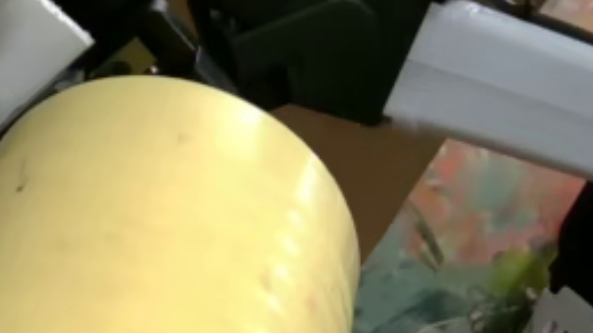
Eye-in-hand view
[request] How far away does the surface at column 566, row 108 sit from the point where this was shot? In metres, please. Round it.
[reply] Close to 0.34 metres.
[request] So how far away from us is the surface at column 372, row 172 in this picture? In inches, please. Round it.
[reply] It's about 36 inches away.
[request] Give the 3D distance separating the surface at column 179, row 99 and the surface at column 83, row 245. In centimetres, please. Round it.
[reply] ~3 centimetres
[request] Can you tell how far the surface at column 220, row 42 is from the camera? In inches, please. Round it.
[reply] Somewhere near 11 inches.
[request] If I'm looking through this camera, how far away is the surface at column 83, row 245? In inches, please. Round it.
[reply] 3 inches.
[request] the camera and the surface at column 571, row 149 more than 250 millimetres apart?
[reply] yes
